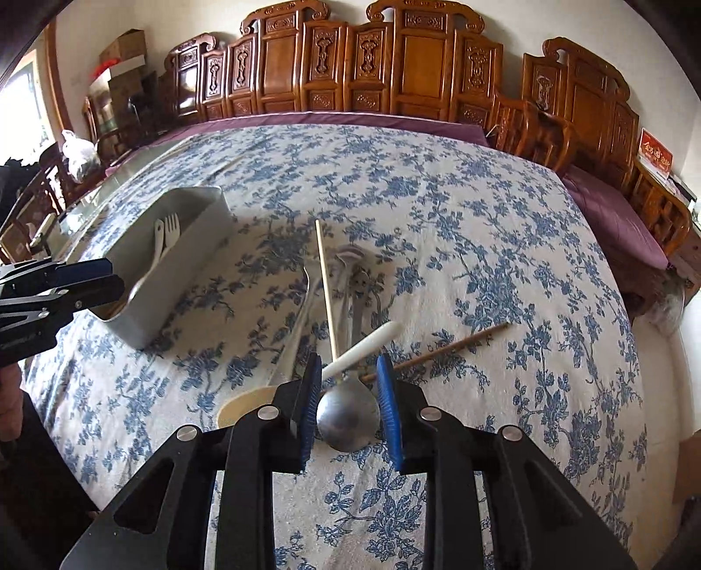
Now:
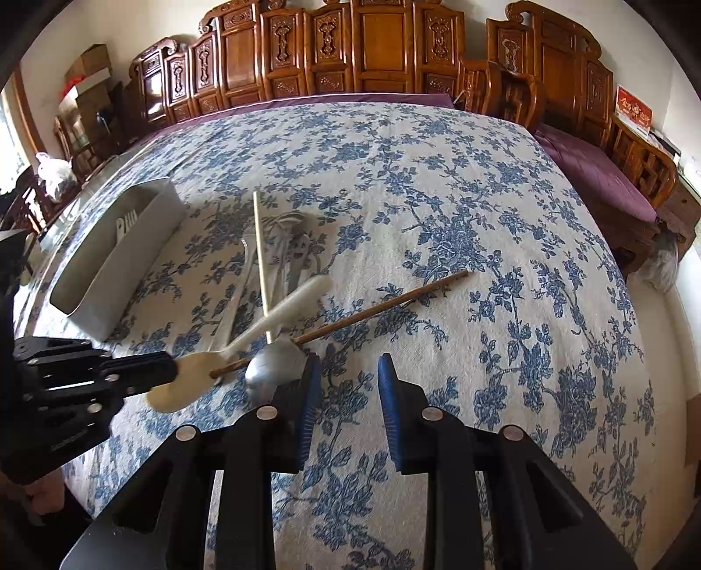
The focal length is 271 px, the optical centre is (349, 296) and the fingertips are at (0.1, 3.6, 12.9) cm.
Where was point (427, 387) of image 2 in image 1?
[471, 423]
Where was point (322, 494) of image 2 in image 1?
[378, 514]
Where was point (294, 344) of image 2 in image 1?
[361, 383]
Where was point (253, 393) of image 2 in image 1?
[327, 428]
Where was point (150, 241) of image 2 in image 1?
[199, 252]
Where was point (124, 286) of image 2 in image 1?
[168, 295]
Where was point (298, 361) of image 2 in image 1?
[367, 401]
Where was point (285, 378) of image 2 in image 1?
[354, 415]
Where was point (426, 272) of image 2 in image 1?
[473, 321]
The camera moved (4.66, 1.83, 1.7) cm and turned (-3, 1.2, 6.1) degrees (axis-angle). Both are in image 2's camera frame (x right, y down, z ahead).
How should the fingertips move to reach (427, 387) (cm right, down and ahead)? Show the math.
Match in image 1: (471, 423)
Lens distortion: too large to triangulate
Estimated depth ≈ 15.9 cm
Right of the camera ≈ 5.0 cm
Down from the camera ≈ 5.8 cm
From the fingertips = (right, down, depth) - fingertips = (5.0, 5.8, 15.9) - (0.1, 3.6, 12.9) = (4.9, 2.2, 3.0) cm
If I closed now, would that point be between the fingertips? no
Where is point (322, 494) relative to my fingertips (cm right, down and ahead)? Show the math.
Match in image 1: (378, 514)
Lens distortion: too large to triangulate
Estimated depth ≈ 12.6 cm
Right of the camera ≈ -1.5 cm
Down from the camera ≈ 11.6 cm
From the fingertips = (right, down, depth) - fingertips = (-1.5, 11.6, 12.6) - (0.1, 3.6, 12.9) = (-1.6, 8.0, -0.3) cm
If I closed now, would that point be between the fingertips? no
